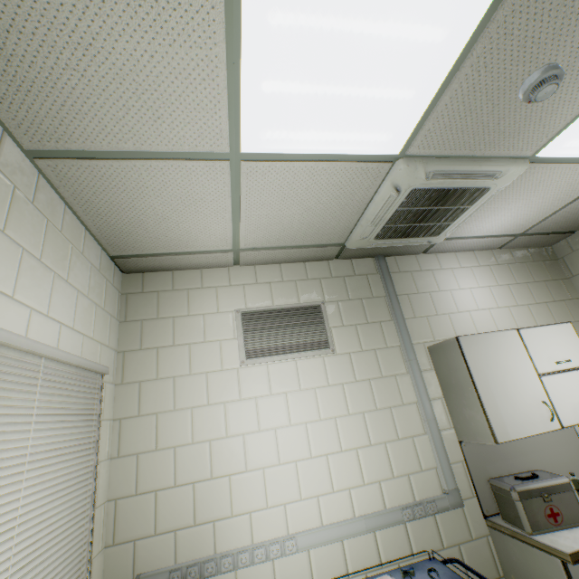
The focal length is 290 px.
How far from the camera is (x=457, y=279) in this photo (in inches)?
123

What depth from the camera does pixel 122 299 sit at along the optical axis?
2.47 m

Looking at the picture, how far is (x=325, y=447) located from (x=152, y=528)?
50.7 inches

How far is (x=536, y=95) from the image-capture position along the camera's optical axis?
4.68ft

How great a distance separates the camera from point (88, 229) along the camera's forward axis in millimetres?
1962

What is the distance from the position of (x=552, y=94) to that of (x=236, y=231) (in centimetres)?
197

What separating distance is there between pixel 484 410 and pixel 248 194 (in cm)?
232

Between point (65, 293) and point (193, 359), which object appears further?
point (193, 359)

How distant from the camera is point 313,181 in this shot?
1856mm

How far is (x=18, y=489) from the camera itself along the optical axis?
1.13 m

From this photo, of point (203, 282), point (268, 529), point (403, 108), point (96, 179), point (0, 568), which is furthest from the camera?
point (203, 282)

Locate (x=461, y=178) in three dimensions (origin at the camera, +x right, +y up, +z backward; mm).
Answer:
(1166, 750, -1958)

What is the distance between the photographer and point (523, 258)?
339 cm

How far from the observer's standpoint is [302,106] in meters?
1.38

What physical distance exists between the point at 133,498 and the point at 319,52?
9.09 feet

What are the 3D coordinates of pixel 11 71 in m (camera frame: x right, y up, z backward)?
(-1.03, 0.81, -1.07)

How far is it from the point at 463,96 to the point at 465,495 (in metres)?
2.79

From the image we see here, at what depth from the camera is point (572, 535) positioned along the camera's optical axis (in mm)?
1854

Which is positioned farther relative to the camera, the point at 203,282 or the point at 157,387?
the point at 203,282

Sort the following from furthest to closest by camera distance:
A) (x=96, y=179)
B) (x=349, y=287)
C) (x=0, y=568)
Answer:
(x=349, y=287), (x=96, y=179), (x=0, y=568)

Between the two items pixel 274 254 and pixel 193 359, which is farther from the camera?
pixel 274 254

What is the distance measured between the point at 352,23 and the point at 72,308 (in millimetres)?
1982

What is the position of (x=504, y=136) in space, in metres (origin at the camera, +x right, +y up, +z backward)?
(1.30, 0.93, -1.75)
